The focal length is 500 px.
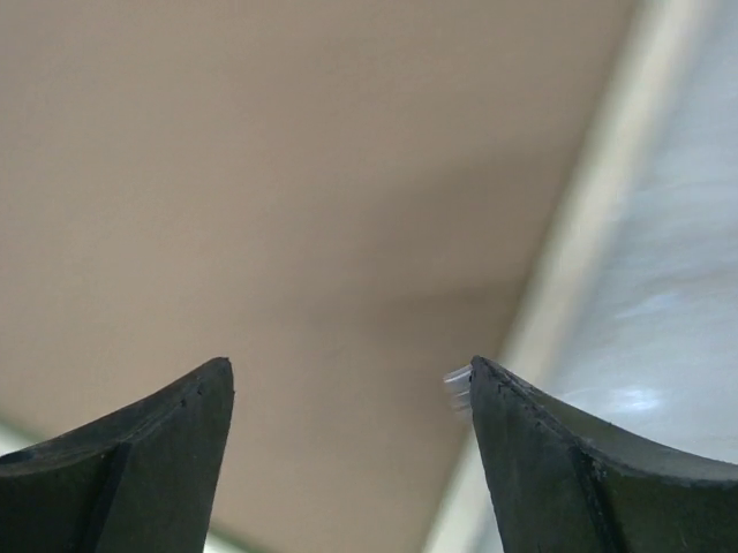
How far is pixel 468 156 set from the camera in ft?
0.65

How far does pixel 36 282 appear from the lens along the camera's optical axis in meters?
0.25

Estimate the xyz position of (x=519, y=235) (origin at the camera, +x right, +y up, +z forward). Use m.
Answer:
(0.058, 0.016, 0.194)

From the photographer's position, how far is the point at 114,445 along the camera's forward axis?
0.257 feet

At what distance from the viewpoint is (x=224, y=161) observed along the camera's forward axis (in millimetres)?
218

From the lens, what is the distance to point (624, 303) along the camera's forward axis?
0.637 ft

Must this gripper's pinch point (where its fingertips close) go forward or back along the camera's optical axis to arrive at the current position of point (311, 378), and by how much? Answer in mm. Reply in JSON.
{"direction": "forward", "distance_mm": 69}

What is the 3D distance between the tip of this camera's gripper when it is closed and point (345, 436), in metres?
0.08

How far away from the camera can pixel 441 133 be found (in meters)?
0.20

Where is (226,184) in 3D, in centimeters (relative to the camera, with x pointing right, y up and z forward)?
(-6.3, 4.0, 21.9)

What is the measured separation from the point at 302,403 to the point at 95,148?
155 mm

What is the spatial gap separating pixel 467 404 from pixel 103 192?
0.19 meters

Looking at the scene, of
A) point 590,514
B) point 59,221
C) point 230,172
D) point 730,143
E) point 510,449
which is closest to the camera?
point 590,514

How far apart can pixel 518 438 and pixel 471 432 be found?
0.11 metres

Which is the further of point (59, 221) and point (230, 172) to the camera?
point (59, 221)

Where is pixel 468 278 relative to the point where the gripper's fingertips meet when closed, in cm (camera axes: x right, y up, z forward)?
(4.4, 2.7, 5.1)

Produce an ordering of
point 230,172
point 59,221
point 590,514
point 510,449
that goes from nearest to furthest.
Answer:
point 590,514 < point 510,449 < point 230,172 < point 59,221

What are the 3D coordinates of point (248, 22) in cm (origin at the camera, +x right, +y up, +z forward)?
(-5.2, 10.9, 21.3)

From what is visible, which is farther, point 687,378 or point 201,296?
point 201,296

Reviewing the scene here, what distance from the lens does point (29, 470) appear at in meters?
0.06

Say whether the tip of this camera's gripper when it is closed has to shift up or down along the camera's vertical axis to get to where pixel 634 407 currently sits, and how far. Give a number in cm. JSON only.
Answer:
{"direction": "down", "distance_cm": 2.3}

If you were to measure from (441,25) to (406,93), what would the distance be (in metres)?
0.03

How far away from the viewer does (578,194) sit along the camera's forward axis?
19.1cm

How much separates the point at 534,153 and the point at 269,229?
0.367ft

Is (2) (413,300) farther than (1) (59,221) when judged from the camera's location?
No

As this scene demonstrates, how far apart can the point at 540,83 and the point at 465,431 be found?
5.49 inches

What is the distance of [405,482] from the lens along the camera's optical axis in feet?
0.70
